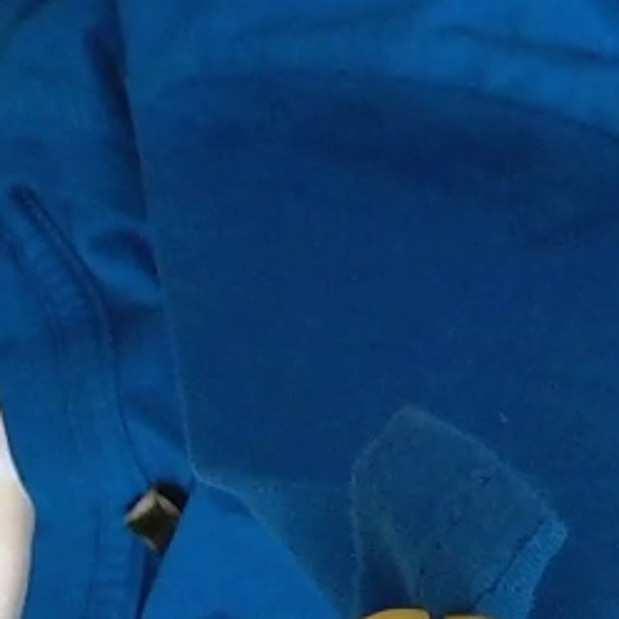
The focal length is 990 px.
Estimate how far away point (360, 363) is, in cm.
20.6
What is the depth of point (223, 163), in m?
0.211
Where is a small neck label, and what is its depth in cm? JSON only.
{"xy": [153, 512], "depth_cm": 21.7}
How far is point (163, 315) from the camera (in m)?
0.213
